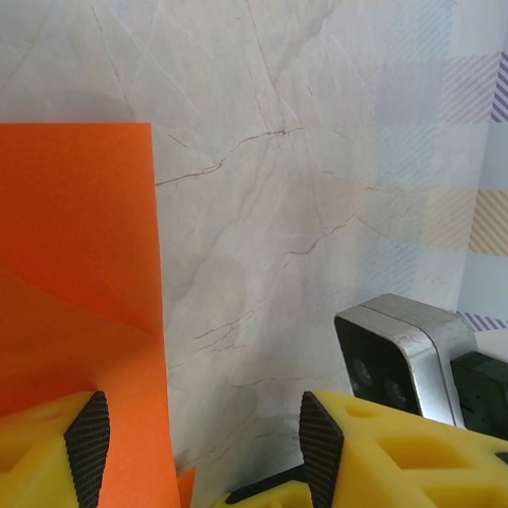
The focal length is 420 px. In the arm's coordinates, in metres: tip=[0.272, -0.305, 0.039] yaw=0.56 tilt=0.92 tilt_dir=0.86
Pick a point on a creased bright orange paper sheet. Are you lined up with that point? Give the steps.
Creased bright orange paper sheet: at (13, 267)
Going straight down, the gripper lands at: (141, 384)
Offset right in the image ≈ -0.029 m
Offset up in the image ≈ 0.036 m
Image right, in the arm's axes = (cos(yaw), sin(yaw)) = (cos(0.56), sin(0.56)) = (0.847, 0.531)
Image up, in the arm's axes = (-sin(yaw), cos(yaw)) = (-0.531, 0.847)
Move = offset right × image right + offset up × image up = -0.029 × (0.847, 0.531) + 0.036 × (-0.531, 0.847) = (-0.044, 0.015) m
Goal = tip + move = (0.272, -0.305) + (-0.044, 0.015) = (0.228, -0.290) m
Distance to move = √((-0.044)² + 0.015²) = 0.046 m
Lined up (within 0.02 m)? 0.046 ≥ 0.02, so no
